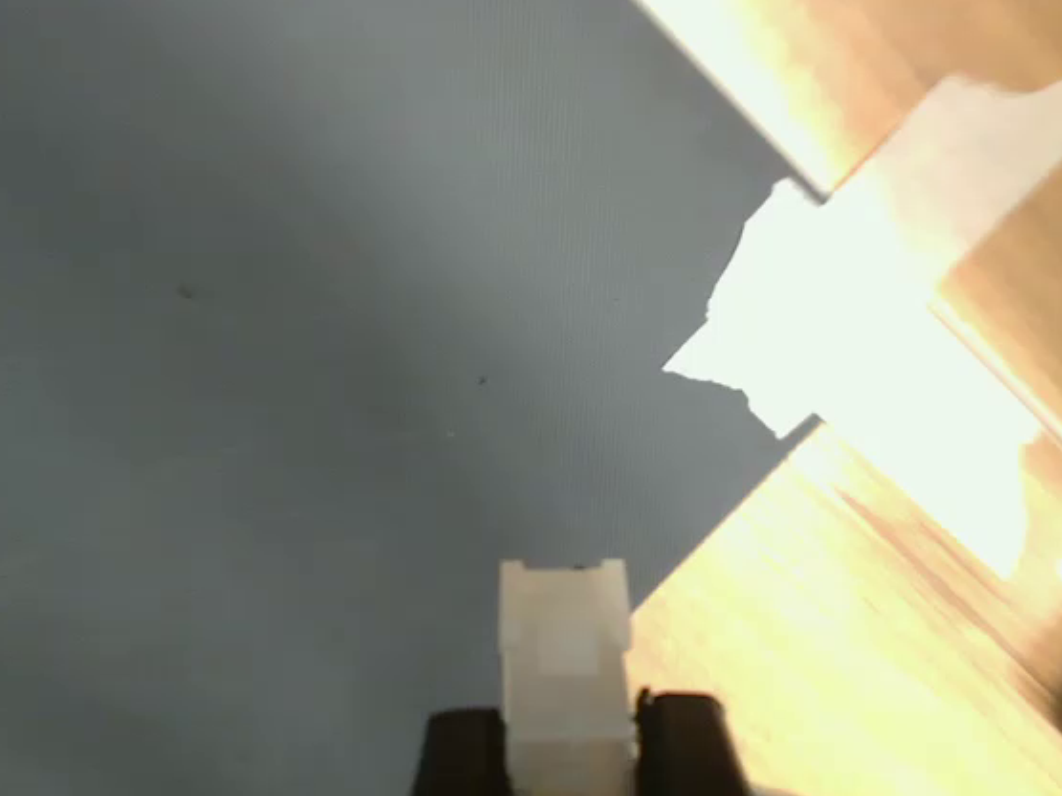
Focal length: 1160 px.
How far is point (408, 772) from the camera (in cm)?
25.4
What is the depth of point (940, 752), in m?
0.271
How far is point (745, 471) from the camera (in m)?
0.246
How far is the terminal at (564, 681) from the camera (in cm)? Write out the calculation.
Actual size ≈ 1.1 cm
Opposite edges: (501, 684), (625, 680)
Size in pixels = √((625 - 501)² + (684 - 680)²) = 124 px
Depth = focal length × actual size / size in pixels = 1160 × 1.1 / 124 = 10.3 cm
